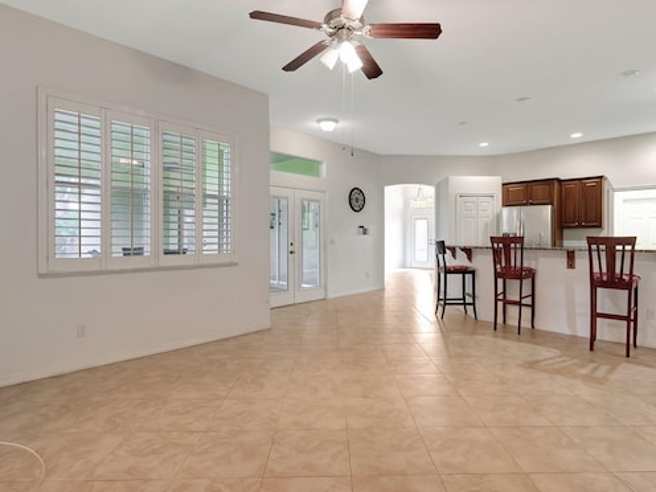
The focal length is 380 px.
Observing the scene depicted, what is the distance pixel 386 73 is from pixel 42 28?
309 cm

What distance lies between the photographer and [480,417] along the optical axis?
2438mm

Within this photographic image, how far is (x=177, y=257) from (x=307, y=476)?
2808mm

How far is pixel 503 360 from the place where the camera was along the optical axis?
353cm

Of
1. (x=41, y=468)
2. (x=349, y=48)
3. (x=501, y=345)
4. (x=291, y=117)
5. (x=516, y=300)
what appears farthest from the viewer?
(x=291, y=117)

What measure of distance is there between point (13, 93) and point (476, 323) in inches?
210

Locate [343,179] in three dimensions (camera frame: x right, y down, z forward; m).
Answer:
(0.30, -1.31, 7.46)

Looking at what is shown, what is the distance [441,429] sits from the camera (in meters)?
2.30

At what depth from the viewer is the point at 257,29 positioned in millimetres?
3267

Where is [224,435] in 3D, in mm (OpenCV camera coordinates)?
(-611, 1122, 2286)

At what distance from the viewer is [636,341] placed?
3.92 m

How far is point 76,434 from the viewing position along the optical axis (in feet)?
7.65

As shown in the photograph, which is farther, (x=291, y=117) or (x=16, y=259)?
(x=291, y=117)

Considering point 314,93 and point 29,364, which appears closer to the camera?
point 29,364

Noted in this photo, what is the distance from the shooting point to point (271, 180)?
6085mm

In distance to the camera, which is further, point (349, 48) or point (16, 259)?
point (16, 259)

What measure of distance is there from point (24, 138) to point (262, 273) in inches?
104

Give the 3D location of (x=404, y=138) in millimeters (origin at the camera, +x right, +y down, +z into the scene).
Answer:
(1384, -1953, 6875)

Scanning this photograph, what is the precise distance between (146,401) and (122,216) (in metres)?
1.76

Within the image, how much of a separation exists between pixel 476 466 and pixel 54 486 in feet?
6.72

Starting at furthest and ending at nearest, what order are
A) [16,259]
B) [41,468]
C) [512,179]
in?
[512,179] → [16,259] → [41,468]

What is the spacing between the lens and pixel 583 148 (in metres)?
7.06

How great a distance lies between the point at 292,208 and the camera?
21.3 feet
